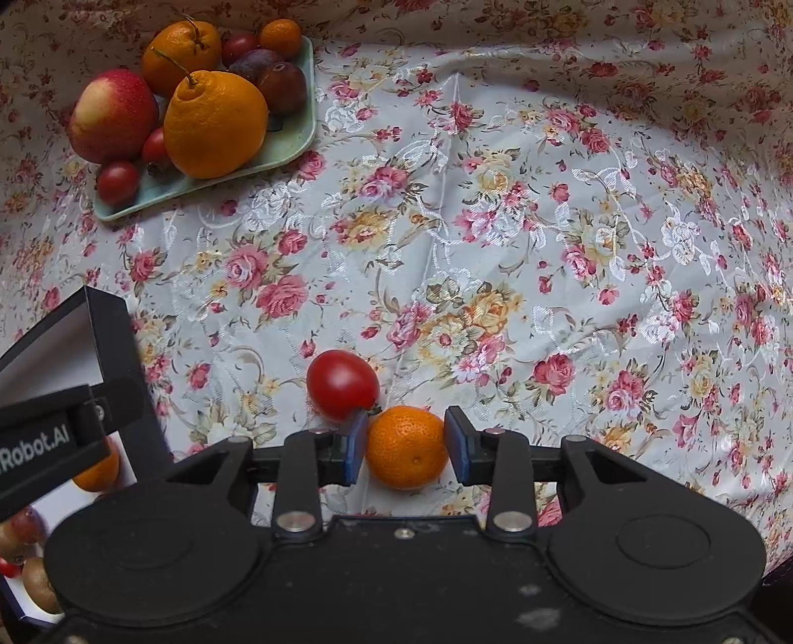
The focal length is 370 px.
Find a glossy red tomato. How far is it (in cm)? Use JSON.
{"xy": [342, 384], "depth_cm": 16.2}
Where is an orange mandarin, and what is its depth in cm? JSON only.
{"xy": [407, 446], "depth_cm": 15.3}
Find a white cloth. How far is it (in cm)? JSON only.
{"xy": [496, 223], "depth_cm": 20.6}
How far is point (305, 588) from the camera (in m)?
0.041
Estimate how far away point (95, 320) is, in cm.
14.1
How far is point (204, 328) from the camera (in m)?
0.188
